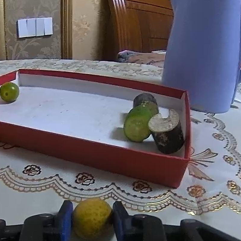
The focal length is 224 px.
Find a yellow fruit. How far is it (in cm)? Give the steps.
Location: (92, 218)
Edges: (73, 210), (106, 225)
Span in pixels = sqrt((106 - 73)^2 + (225 - 210)^2) = 36 px
Physical span: about 2.1 cm
Distance from the camera = focal length * physical span / span in pixels = 224 * 2.1 / 36 = 13.1 cm
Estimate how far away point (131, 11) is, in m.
1.10
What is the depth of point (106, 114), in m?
0.31
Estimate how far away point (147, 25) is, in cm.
119.4
